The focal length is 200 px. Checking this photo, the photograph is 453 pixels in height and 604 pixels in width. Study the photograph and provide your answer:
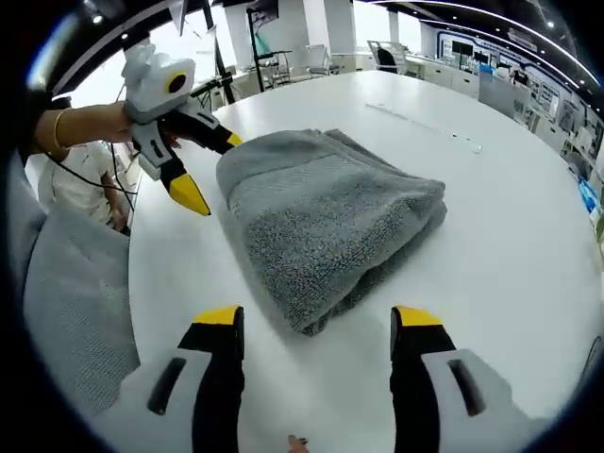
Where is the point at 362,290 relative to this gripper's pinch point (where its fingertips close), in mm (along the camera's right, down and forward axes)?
(29, -2, 18)

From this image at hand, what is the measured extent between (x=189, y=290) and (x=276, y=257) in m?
0.115

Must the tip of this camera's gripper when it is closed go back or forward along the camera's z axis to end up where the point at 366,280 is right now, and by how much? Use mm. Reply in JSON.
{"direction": "forward", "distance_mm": 20}

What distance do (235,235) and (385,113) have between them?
0.382 m

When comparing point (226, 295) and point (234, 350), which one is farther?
point (226, 295)

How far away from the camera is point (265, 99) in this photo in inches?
22.09

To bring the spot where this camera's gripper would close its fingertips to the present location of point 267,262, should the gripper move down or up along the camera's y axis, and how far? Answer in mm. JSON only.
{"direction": "up", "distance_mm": 28}

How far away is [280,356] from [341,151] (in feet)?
0.677

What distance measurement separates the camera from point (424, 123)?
0.329 metres

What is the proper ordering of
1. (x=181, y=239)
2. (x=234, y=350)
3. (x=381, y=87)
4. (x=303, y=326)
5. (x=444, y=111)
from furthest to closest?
(x=381, y=87), (x=444, y=111), (x=181, y=239), (x=303, y=326), (x=234, y=350)

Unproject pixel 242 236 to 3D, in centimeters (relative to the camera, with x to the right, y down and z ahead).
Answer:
(-5.3, 1.2, 14.6)

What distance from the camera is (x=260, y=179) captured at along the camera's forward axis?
0.588 ft

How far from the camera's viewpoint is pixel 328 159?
199mm

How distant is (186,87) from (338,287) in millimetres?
239

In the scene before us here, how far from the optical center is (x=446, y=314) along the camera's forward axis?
120mm

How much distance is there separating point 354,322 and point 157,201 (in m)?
0.354

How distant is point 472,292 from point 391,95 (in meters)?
0.557

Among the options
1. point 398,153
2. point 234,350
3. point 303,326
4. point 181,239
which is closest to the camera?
point 234,350

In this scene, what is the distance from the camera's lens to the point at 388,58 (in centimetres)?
170.7

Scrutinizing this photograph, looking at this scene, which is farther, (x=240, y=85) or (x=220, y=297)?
(x=240, y=85)

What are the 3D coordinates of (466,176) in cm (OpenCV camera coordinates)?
(21.9, -6.2, 21.4)

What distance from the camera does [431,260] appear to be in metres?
0.152

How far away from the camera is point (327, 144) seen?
215 mm

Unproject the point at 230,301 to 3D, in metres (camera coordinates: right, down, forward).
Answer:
(-0.070, 0.070, 0.154)

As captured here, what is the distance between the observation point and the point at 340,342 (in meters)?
0.124

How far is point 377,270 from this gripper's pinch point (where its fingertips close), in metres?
0.050
